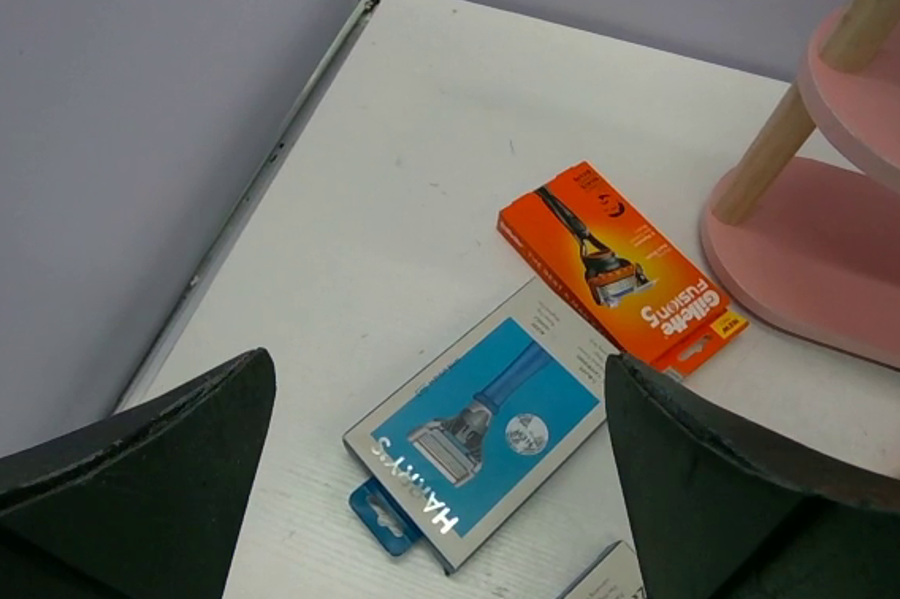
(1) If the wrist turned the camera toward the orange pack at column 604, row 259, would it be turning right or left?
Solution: right
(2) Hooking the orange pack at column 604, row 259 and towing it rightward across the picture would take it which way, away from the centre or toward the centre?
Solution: away from the centre
